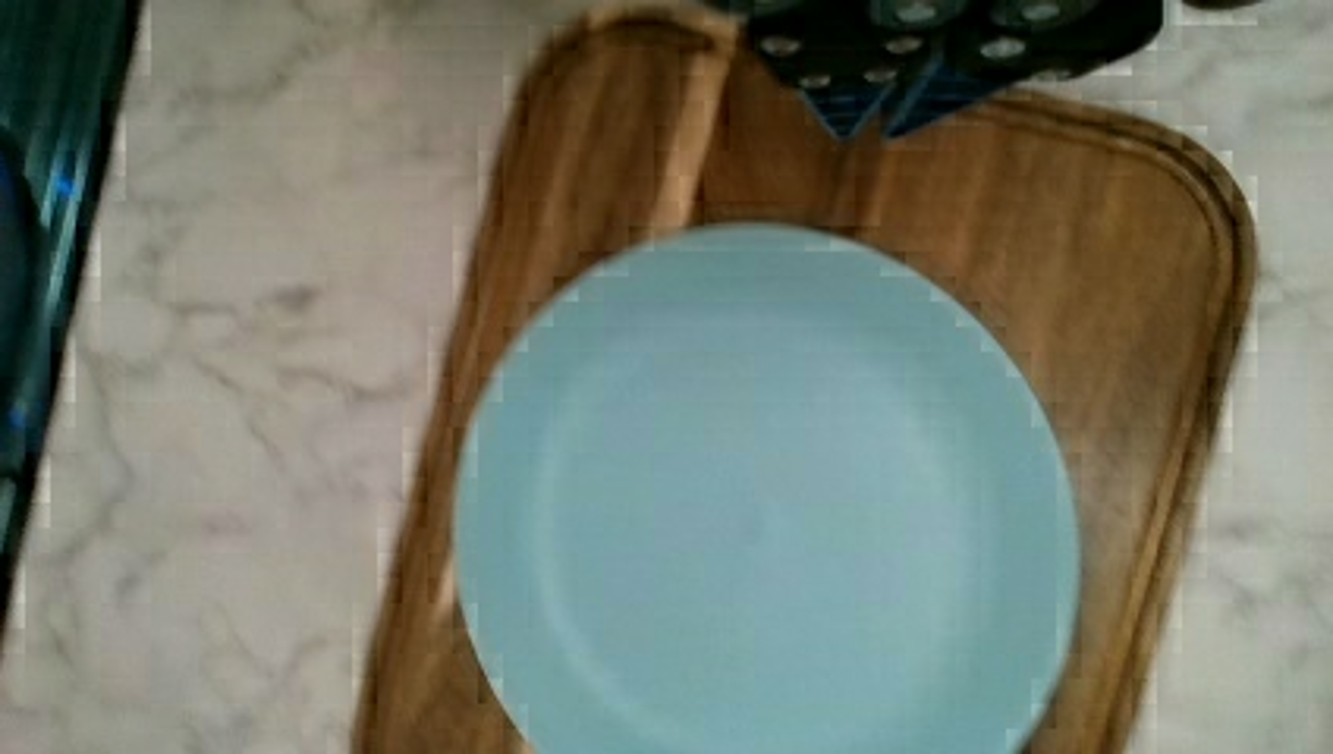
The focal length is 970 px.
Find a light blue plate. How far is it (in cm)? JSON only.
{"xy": [765, 541], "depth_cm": 41.2}
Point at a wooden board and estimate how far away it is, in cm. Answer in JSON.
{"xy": [1061, 212], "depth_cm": 39.5}
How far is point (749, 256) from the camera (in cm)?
40.1
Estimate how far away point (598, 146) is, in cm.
43.2
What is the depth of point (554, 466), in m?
0.424
